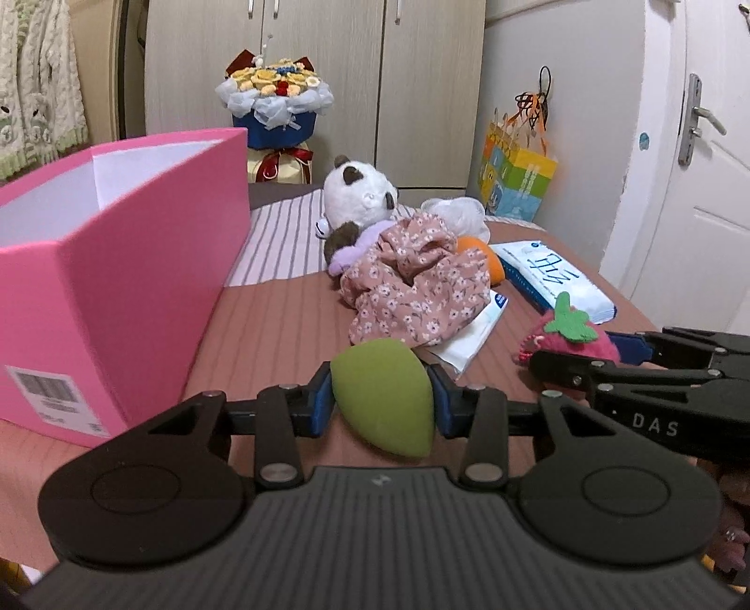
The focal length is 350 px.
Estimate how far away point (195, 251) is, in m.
0.19
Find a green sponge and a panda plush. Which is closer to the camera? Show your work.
Green sponge: pixel (381, 384), depth ≈ 12.8 cm
Panda plush: pixel (360, 198), depth ≈ 31.4 cm
Compare the depths: 12.8 < 31.4
Closer to the camera: green sponge
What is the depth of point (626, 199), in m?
0.55
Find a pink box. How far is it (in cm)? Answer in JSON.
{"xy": [121, 240], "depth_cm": 10.6}
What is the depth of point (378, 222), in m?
0.33
